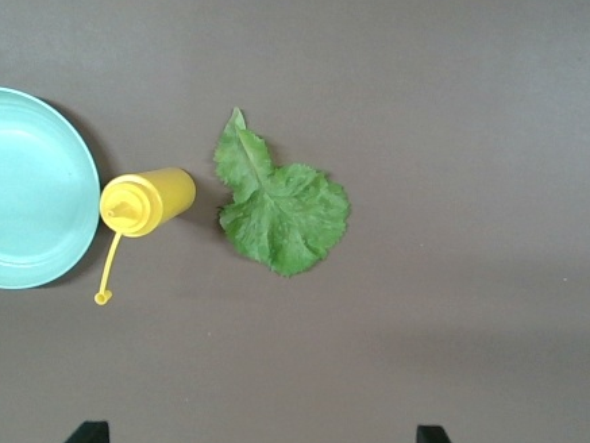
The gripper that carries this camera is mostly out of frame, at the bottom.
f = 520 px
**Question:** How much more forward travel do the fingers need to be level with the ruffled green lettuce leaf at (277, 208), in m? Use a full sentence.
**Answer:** The approach depth from the fingertips to the ruffled green lettuce leaf at (277, 208) is about 0.37 m.

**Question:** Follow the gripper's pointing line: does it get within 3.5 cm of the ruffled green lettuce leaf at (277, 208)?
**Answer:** No.

